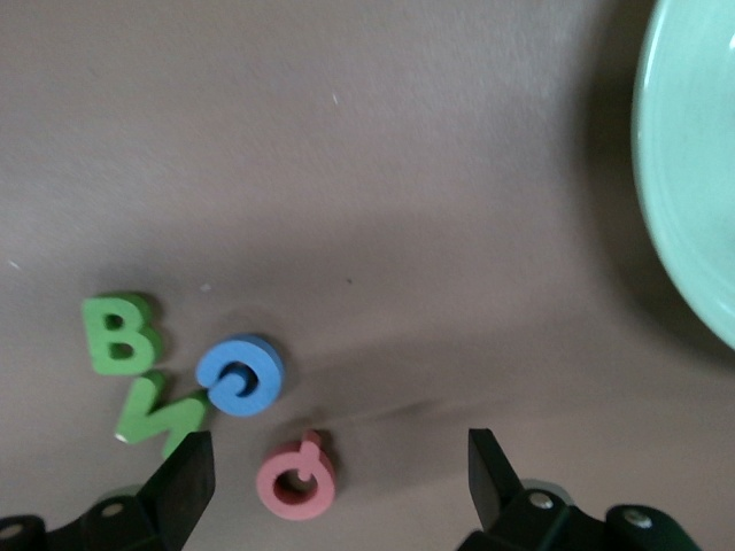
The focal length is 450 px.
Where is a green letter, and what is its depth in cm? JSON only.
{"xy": [126, 347], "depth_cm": 17.6}
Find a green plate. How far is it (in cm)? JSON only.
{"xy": [685, 85], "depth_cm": 14.6}
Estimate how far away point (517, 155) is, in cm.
15.8
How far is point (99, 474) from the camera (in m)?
0.19
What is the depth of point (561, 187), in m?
0.16
